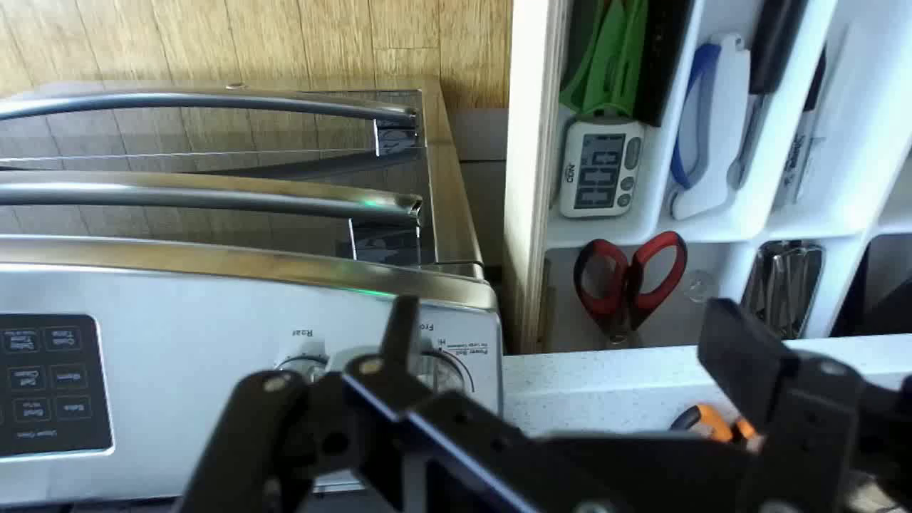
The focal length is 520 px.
Where would the white timer be in the camera's coordinate system (x forward, y left, z up)? Give x, y, z in inches.
[16.4, -4.4, 2.8]
